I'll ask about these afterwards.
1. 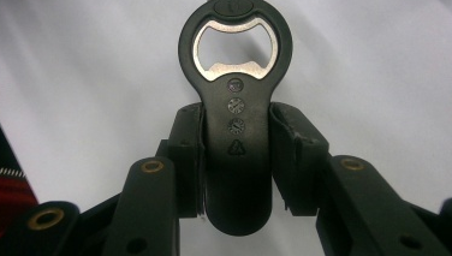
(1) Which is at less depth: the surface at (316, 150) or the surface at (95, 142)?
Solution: surface at (316, 150)
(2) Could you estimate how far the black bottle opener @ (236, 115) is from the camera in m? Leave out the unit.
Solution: 0.091
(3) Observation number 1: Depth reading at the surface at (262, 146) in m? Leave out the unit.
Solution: 0.092
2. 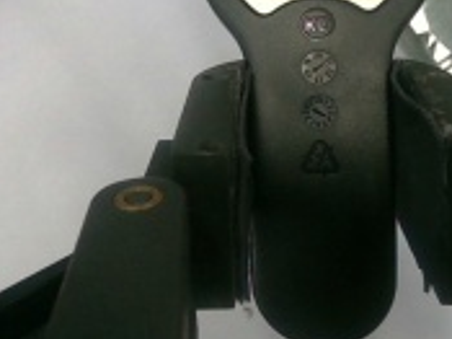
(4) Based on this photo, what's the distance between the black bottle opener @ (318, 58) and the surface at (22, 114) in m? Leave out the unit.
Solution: 0.161
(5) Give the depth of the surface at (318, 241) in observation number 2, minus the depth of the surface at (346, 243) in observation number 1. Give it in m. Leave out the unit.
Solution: 0.033
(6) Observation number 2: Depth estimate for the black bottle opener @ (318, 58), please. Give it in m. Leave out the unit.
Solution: 0.089
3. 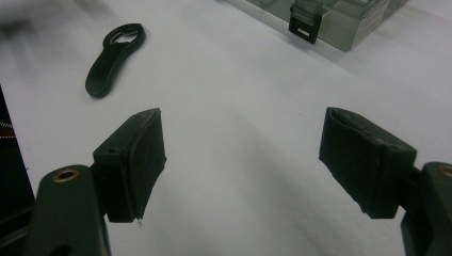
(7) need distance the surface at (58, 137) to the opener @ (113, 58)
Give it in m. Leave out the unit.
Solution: 0.088
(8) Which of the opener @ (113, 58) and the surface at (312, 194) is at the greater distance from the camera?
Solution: opener @ (113, 58)
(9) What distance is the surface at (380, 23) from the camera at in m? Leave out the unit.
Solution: 0.191
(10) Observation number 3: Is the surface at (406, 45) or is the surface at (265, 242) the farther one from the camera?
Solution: surface at (406, 45)
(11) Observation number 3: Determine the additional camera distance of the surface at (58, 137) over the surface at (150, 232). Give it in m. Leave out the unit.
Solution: 0.059
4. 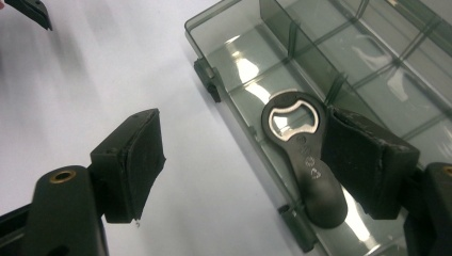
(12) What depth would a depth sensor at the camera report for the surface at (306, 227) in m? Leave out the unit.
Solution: 0.147
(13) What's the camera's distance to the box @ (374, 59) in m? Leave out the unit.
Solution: 0.178
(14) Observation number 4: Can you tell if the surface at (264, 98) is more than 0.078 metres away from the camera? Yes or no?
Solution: Yes
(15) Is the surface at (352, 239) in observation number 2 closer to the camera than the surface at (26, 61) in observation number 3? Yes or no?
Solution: Yes
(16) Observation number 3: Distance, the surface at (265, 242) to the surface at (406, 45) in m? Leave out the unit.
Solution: 0.180
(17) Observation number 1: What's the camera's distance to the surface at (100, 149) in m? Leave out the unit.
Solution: 0.154
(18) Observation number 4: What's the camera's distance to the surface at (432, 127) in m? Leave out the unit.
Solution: 0.156
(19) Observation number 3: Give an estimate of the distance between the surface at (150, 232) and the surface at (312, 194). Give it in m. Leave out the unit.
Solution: 0.101
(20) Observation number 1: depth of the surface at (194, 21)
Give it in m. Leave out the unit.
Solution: 0.093
